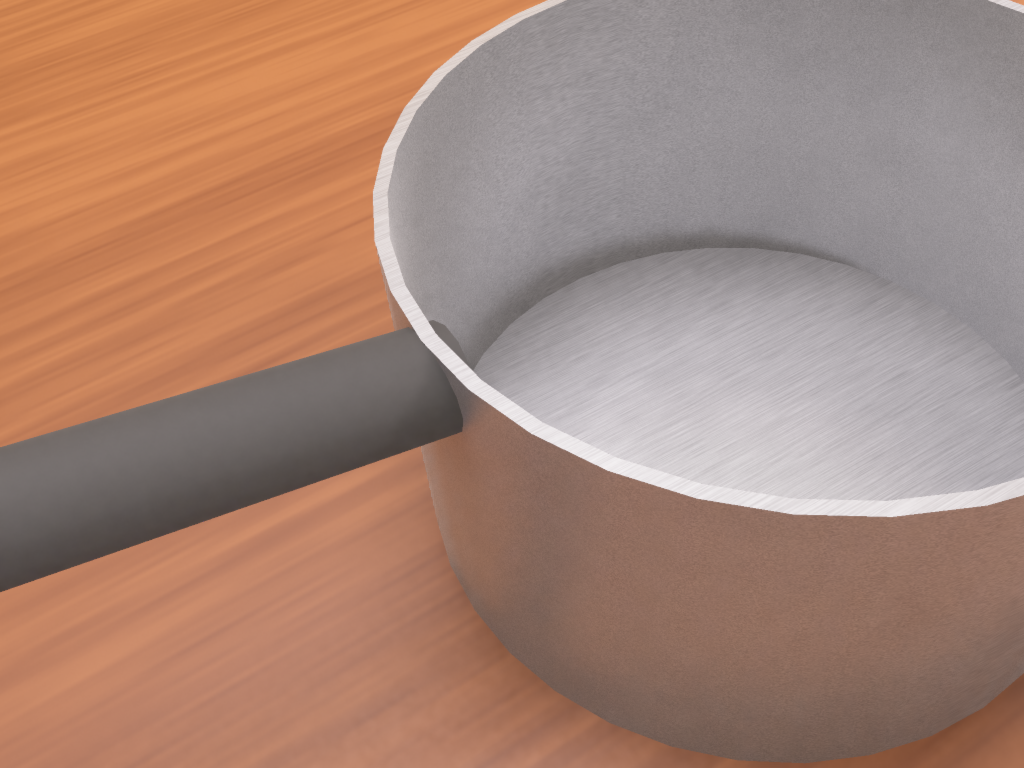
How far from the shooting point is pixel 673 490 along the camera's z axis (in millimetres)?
183

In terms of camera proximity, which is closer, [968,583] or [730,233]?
[968,583]

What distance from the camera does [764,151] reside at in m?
0.33

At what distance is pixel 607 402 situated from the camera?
31.6cm

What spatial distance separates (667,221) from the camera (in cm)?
34.6

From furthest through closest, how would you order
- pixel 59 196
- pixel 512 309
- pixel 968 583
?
pixel 59 196 → pixel 512 309 → pixel 968 583

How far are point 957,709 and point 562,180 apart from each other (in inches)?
6.52

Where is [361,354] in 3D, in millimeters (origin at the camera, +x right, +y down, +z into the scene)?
(-26, -5, 204)

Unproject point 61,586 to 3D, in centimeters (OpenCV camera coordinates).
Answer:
(-11.3, 5.1, 29.0)

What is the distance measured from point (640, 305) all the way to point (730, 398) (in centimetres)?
4.3

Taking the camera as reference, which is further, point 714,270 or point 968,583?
point 714,270

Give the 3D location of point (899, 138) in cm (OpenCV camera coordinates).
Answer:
(10.3, -6.5, 30.9)

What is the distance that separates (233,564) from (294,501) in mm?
23

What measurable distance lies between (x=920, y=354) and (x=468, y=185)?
0.441 ft

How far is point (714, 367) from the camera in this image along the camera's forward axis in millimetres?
322

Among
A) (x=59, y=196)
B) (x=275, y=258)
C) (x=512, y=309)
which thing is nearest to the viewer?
(x=512, y=309)

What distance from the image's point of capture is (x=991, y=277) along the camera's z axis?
31.2 cm

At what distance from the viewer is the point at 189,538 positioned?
29.8cm

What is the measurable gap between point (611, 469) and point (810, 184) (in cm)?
17.7

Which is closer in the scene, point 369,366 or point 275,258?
point 369,366

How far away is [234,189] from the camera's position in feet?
1.29

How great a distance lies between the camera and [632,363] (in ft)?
1.06
